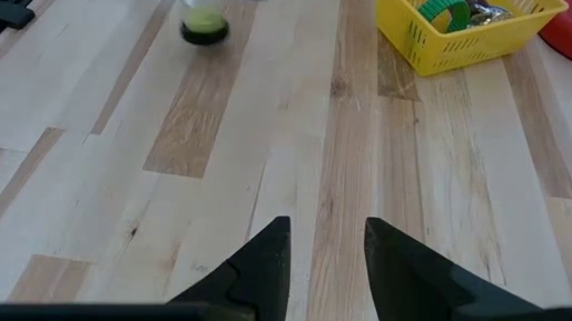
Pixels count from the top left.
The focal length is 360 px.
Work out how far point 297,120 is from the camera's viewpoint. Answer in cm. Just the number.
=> 31
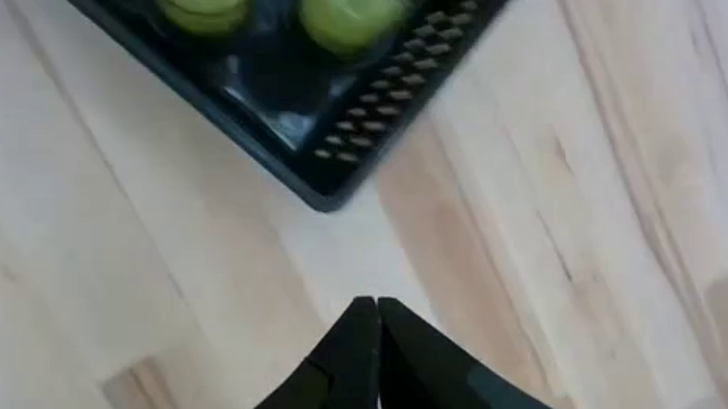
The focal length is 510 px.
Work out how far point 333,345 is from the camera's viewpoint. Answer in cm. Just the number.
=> 8
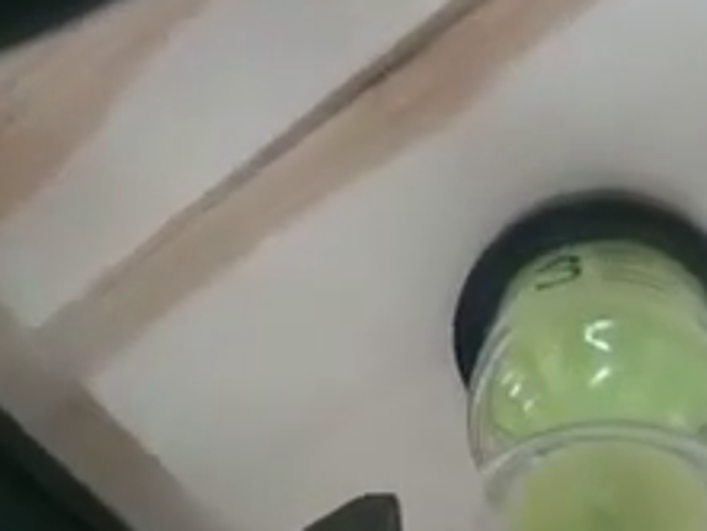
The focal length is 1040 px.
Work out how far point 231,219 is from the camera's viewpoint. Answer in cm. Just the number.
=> 17
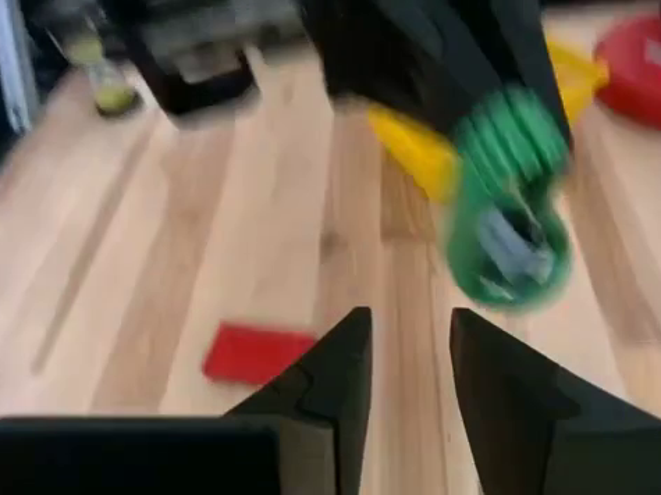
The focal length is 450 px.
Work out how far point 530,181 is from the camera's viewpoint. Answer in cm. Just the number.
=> 9
